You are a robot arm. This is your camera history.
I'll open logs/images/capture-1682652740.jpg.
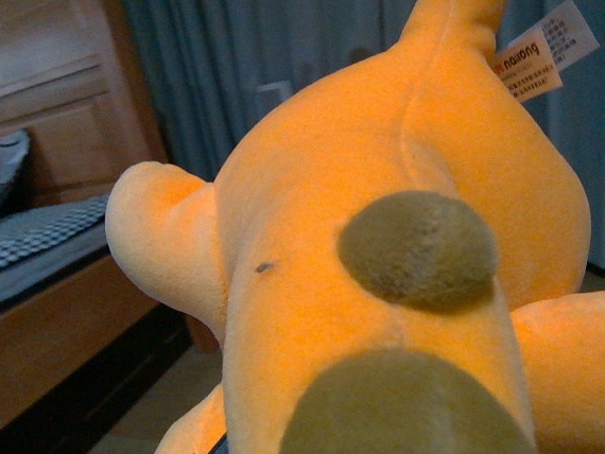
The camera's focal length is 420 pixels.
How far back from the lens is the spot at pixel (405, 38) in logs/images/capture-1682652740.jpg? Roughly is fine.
Approx. 13 cm
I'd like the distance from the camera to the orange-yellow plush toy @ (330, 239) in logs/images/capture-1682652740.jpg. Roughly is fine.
Approx. 7 cm
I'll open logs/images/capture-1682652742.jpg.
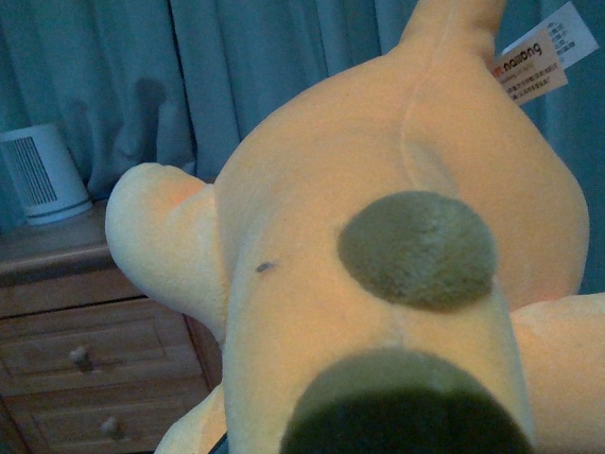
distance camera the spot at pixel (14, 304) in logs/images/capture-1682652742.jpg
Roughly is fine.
Approx. 68 cm
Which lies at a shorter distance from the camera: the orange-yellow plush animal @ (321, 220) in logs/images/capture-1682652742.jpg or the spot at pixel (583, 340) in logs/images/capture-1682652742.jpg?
The orange-yellow plush animal @ (321, 220) in logs/images/capture-1682652742.jpg
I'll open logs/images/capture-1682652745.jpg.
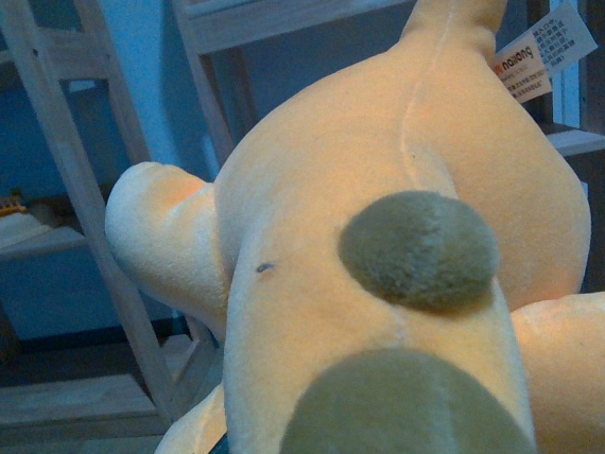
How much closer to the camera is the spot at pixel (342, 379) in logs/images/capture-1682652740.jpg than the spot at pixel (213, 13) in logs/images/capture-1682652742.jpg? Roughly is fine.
74 cm
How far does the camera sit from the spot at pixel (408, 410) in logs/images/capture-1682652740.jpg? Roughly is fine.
Approx. 5 cm
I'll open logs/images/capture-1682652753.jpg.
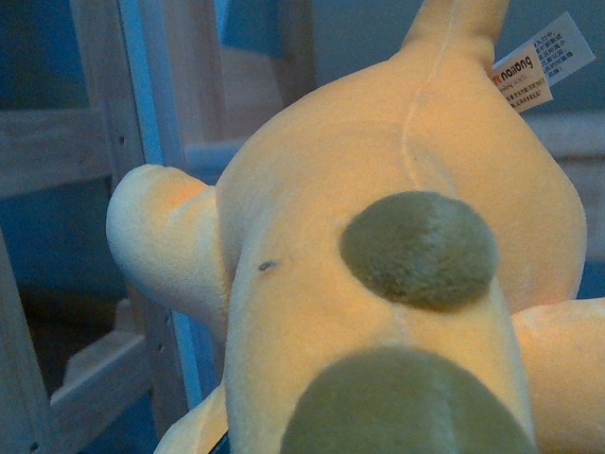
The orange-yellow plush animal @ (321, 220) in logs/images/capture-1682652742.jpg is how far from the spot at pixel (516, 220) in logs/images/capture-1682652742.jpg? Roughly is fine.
Approx. 7 cm
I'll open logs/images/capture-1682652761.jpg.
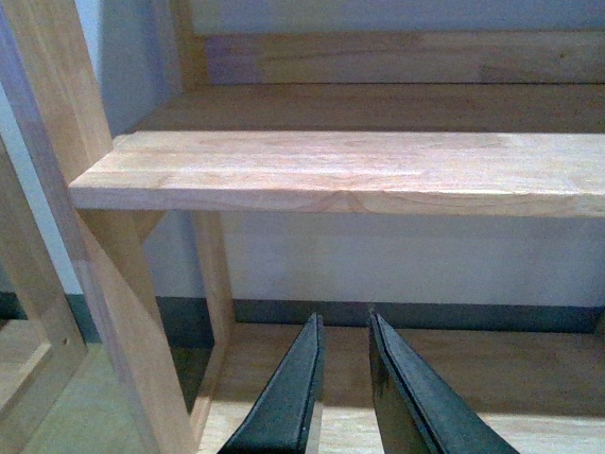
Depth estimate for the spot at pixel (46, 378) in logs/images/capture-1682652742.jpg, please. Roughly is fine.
Approx. 74 cm
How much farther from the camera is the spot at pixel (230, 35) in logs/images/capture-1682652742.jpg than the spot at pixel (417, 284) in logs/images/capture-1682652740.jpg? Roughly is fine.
74 cm
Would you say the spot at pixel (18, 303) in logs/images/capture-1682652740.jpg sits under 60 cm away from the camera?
Nope
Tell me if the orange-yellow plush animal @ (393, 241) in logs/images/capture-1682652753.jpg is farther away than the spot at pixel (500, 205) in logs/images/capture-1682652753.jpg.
Nope
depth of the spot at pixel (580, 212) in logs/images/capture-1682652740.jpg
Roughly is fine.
Approx. 12 cm
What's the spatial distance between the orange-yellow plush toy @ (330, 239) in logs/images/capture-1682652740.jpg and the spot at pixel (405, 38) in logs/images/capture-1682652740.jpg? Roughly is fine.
Approx. 9 cm
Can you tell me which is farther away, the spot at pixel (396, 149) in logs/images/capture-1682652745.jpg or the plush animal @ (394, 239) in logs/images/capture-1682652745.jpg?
The spot at pixel (396, 149) in logs/images/capture-1682652745.jpg
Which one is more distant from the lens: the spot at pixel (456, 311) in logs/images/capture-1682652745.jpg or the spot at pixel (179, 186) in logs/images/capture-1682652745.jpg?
The spot at pixel (179, 186) in logs/images/capture-1682652745.jpg
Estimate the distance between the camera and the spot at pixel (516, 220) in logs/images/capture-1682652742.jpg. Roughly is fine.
Approx. 11 cm
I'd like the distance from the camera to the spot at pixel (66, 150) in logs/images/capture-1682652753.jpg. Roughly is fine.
Approx. 43 cm
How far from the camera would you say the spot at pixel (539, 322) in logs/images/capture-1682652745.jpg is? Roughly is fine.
Approx. 10 cm
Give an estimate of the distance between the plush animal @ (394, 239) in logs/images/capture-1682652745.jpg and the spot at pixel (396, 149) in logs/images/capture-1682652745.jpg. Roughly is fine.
Approx. 3 cm
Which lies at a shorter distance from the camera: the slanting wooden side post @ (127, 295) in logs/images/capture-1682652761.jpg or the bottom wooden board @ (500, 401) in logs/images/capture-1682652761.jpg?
The slanting wooden side post
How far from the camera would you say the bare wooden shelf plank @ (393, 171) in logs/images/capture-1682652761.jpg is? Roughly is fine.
Approx. 28 cm
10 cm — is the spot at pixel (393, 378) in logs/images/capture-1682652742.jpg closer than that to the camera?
Yep
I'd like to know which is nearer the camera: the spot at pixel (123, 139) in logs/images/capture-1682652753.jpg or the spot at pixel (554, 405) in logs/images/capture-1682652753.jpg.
The spot at pixel (554, 405) in logs/images/capture-1682652753.jpg
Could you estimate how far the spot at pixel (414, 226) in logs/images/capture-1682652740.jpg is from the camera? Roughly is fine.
Approx. 6 cm
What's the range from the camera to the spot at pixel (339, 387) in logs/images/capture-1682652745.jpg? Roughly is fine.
Approx. 5 cm
